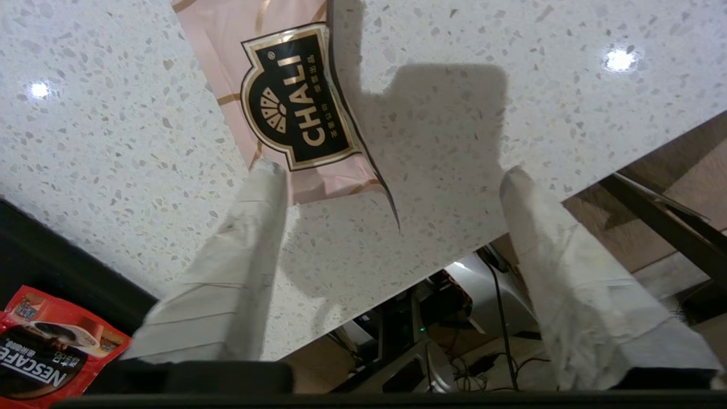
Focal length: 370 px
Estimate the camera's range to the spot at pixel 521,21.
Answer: Maybe 0.125m.
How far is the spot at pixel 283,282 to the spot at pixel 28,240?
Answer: I'd say 0.124m.
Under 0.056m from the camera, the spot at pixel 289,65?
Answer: no
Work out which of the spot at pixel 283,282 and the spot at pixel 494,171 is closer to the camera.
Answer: I'd say the spot at pixel 494,171.
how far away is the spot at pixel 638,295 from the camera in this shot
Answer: 0.076m or so.
